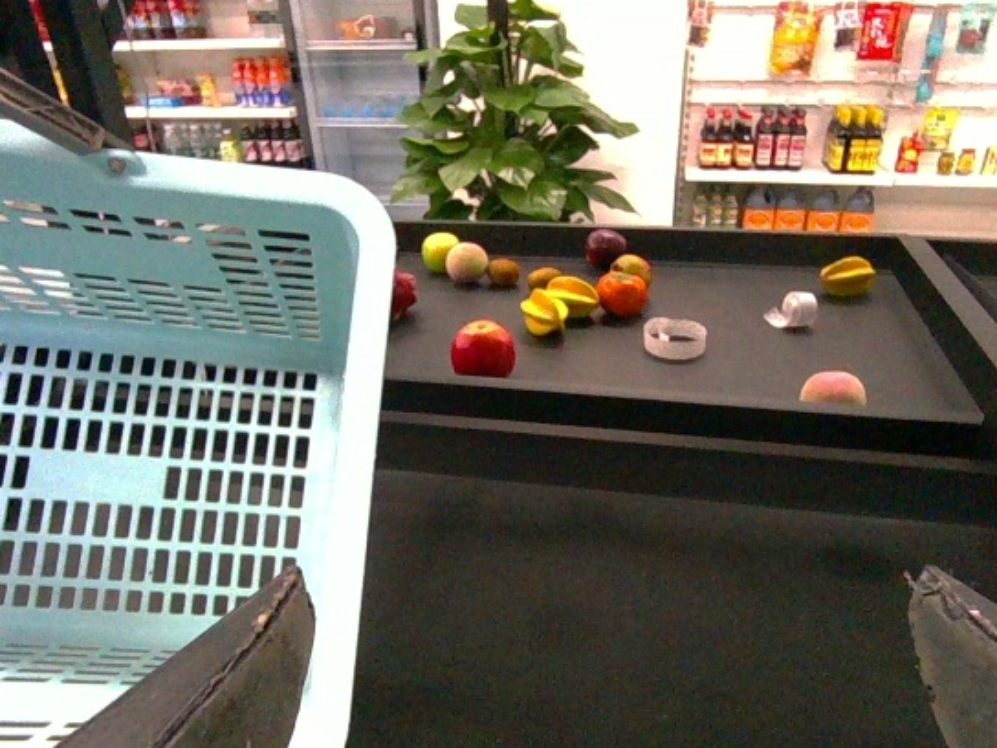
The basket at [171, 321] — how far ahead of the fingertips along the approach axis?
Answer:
35.6 cm
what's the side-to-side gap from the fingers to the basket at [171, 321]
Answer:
left by 24.2 cm
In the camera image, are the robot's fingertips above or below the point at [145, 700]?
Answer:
above
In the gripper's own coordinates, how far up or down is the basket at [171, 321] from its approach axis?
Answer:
down by 10.7 cm
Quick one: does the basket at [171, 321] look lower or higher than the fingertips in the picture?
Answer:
higher
